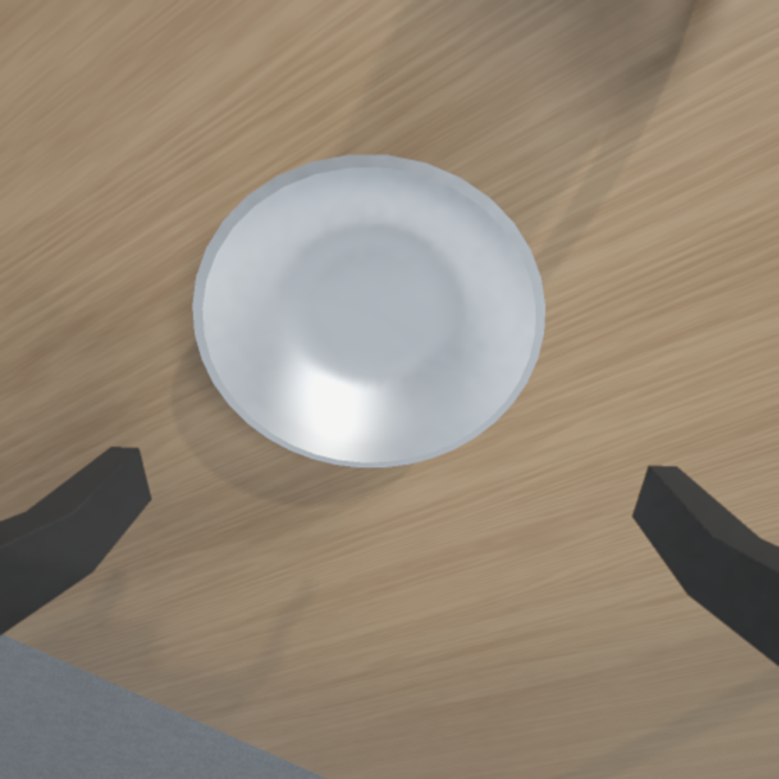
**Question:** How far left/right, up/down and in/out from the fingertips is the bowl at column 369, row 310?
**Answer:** left by 1.0 centimeters / up by 1.4 centimeters / forward by 8.9 centimeters

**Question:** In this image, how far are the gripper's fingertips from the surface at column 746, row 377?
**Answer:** roughly 19.2 centimeters

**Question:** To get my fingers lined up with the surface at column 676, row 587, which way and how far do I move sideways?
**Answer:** right by 19.3 centimeters

